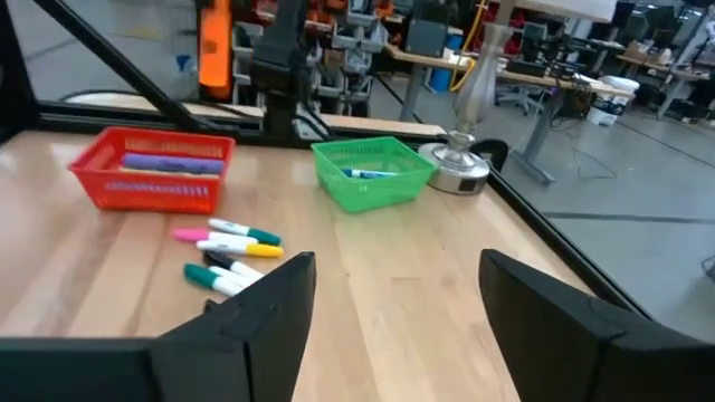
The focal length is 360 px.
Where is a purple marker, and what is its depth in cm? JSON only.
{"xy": [135, 161], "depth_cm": 44.2}
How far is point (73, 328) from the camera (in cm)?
27.8
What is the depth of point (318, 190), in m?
0.518
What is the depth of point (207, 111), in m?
0.677
